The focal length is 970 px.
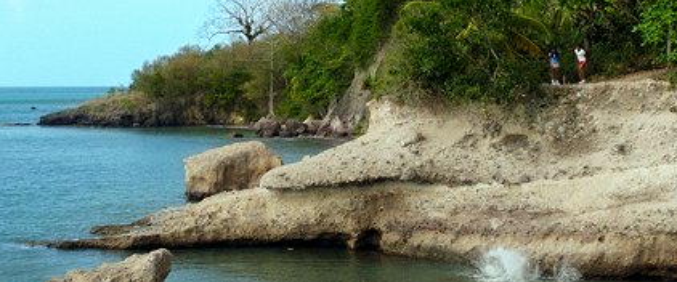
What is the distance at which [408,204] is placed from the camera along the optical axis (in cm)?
2426

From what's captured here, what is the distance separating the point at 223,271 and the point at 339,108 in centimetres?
4867

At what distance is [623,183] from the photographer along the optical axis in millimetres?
21287

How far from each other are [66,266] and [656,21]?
16.0 metres

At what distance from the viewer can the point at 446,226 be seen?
2323 cm

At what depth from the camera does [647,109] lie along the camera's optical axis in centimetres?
2343

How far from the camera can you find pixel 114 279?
17.2m

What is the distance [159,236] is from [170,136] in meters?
50.7

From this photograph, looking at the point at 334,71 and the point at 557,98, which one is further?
the point at 334,71

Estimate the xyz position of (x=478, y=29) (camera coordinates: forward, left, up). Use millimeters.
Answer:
(24834, -3583, 2845)

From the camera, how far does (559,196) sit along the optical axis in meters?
22.1

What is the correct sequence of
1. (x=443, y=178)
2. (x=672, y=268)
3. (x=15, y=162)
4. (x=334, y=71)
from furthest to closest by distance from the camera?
(x=334, y=71), (x=15, y=162), (x=443, y=178), (x=672, y=268)

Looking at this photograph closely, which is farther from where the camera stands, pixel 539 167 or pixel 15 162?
pixel 15 162

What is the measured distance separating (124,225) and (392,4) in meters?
36.5

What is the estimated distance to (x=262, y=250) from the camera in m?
25.0

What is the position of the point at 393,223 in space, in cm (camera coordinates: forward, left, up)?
(2417, -137, -205)

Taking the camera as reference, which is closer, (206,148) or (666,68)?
(666,68)

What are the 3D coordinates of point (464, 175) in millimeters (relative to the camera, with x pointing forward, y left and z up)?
(23801, -3082, -844)

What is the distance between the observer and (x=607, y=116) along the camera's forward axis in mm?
23740

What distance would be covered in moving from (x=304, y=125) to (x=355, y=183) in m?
47.6

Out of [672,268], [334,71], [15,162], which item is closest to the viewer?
[672,268]

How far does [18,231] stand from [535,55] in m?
15.8

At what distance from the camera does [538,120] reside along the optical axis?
2426cm
